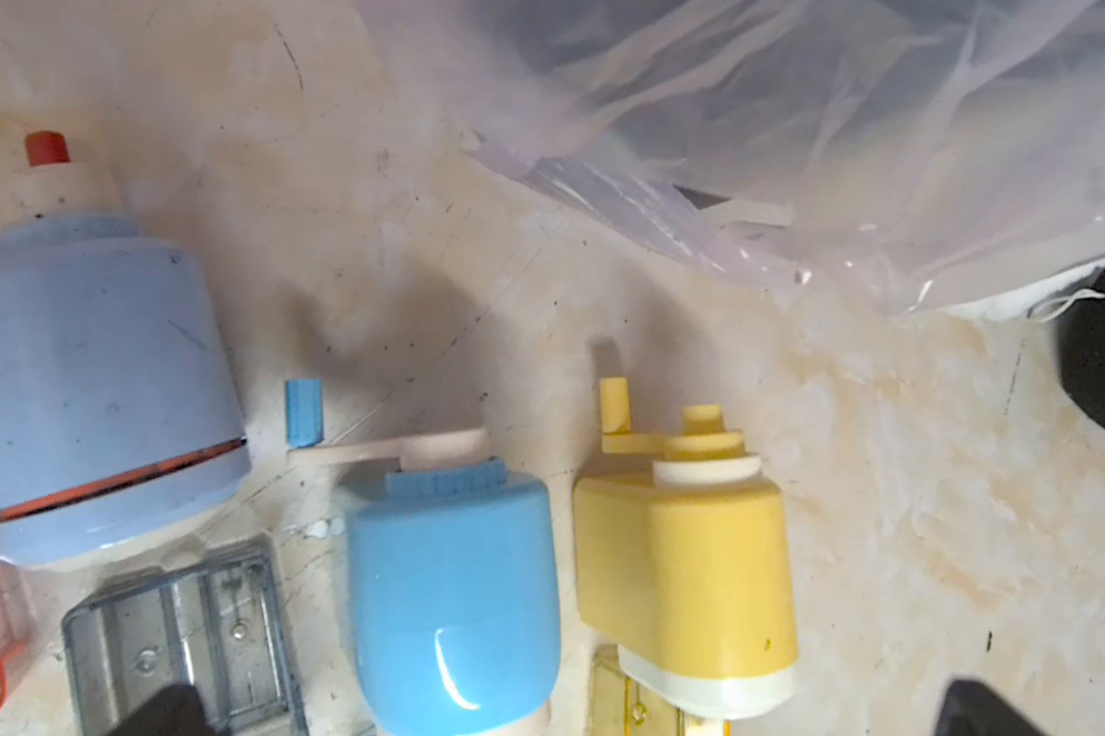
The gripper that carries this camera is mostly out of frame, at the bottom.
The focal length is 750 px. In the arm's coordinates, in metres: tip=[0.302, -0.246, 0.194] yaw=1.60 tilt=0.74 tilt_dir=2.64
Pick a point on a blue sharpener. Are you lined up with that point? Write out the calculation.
Blue sharpener: pixel (451, 608)
Spot straight below the gripper: (389, 572)
Gap right in the image: about 0.015 m
Gap up in the image: about -0.008 m
Image right, in the arm's axes = (cos(yaw), sin(yaw)) = (cos(1.60), sin(1.60)) = (-0.029, 1.000)
Image up, in the arm's axes = (-sin(yaw), cos(yaw)) = (-1.000, -0.029)
Move = gap right * image right + gap up * image up = 0.015 * (-0.029, 1.000) + (-0.008) * (-1.000, -0.029) = (0.008, 0.015) m
Goal = tip + move = (0.302, -0.246) + (0.008, 0.015) = (0.310, -0.231) m
Length of the move = sqrt(0.008^2 + 0.015^2) = 0.017 m
Lined up (within 0.02 m)? 0.017 < 0.02, so yes
